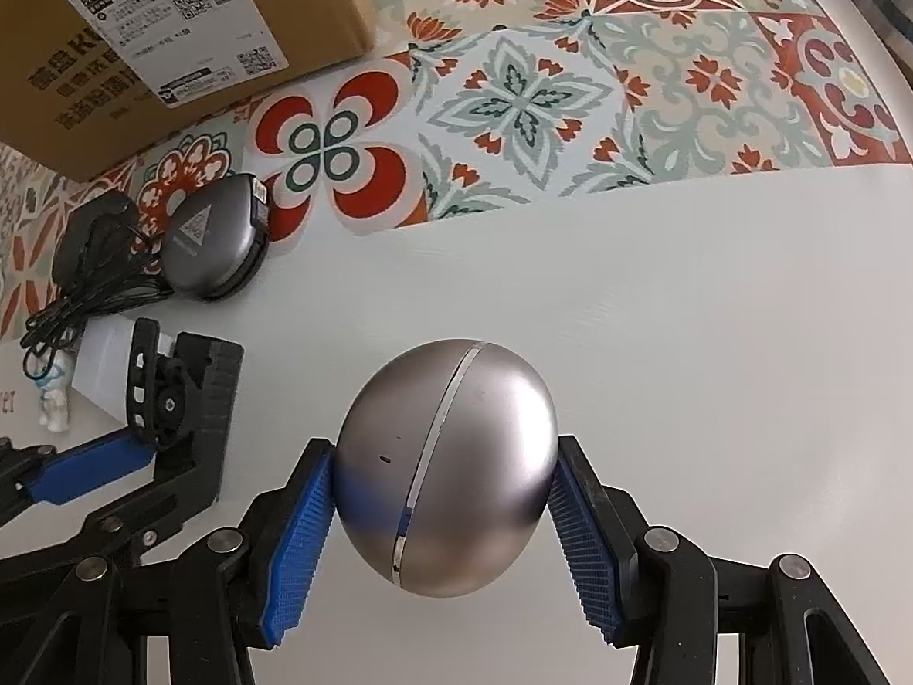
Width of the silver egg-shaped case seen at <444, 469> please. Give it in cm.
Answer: 5.0 cm
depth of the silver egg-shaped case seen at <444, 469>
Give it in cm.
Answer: 9.5 cm
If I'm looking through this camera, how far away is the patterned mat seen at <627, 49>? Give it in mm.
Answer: 180 mm
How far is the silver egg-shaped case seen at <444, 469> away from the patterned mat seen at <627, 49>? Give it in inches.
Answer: 7.8 in
